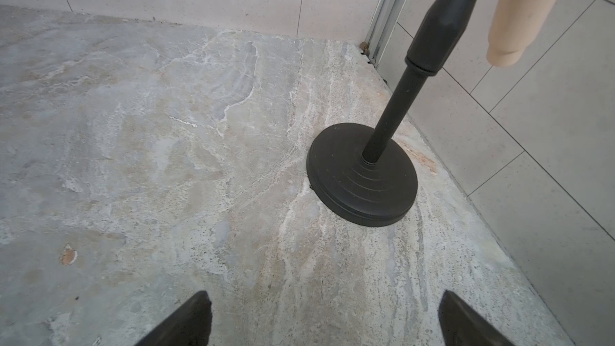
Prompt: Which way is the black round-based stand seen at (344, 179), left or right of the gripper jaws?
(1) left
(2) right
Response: (2)

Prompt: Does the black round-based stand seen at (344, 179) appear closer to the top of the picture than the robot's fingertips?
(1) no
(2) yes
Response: (2)

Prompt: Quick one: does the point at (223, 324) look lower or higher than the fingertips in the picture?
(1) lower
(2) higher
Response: (1)

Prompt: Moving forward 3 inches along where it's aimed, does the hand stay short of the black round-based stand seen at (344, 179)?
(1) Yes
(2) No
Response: (1)

